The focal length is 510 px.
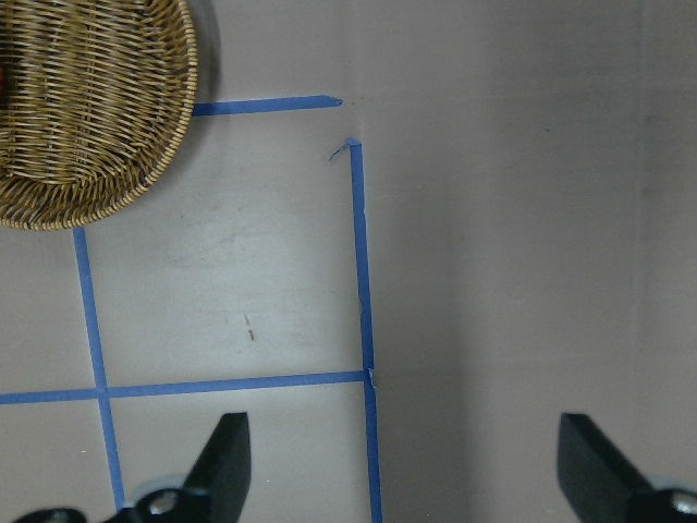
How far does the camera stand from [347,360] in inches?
17.91

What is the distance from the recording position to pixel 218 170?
0.421 meters

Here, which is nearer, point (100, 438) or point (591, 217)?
point (591, 217)

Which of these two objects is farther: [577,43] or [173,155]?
[577,43]

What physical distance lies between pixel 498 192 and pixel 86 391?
40.2cm

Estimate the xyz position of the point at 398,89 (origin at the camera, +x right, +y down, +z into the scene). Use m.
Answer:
(0.033, -0.138, 0.411)

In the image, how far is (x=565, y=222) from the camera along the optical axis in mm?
434

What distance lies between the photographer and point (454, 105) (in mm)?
414

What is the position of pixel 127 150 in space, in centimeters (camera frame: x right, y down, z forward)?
(-18.5, -8.9, 40.9)

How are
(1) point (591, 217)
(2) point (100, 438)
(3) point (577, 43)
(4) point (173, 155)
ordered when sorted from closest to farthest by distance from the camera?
(4) point (173, 155) → (3) point (577, 43) → (1) point (591, 217) → (2) point (100, 438)

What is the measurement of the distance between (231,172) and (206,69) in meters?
0.083

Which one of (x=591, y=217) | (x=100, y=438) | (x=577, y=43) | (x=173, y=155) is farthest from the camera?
(x=100, y=438)

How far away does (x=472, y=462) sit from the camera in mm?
477

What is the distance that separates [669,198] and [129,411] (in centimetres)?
50.9

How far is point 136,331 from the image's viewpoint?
446 millimetres

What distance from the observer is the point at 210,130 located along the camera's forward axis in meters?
0.415

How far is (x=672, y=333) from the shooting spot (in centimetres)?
45.5

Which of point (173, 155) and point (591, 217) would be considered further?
point (591, 217)

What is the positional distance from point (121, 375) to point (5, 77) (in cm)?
26.1

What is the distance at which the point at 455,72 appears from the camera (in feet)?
1.343

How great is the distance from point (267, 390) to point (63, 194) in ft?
0.775

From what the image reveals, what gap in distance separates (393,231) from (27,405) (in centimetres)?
36.4

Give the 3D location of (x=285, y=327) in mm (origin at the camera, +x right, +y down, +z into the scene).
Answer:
(-63, 58, 448)
